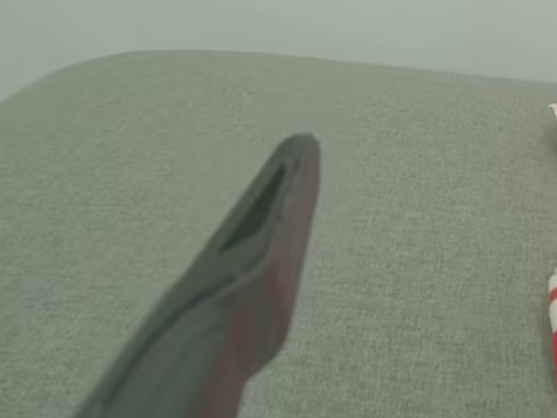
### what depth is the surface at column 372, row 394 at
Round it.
I'd say 24 centimetres.

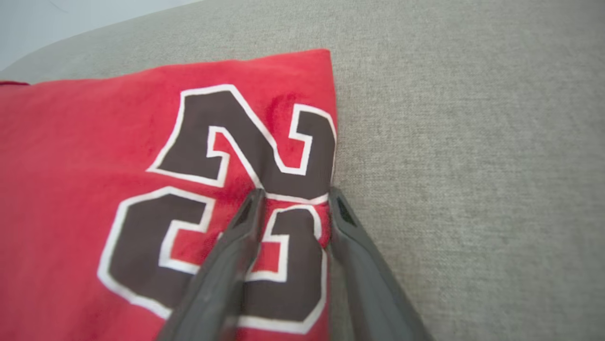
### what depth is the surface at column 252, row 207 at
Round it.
I'd say 9 centimetres.

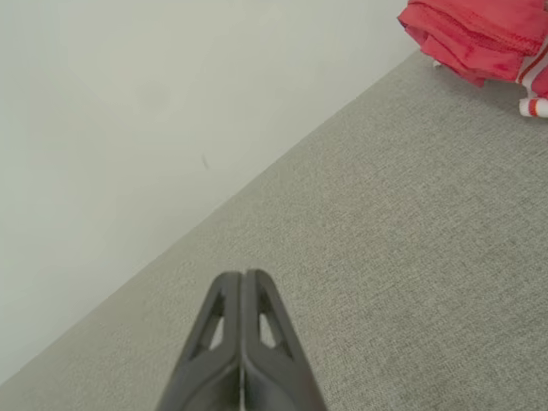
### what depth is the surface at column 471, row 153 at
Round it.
I'd say 29 centimetres.

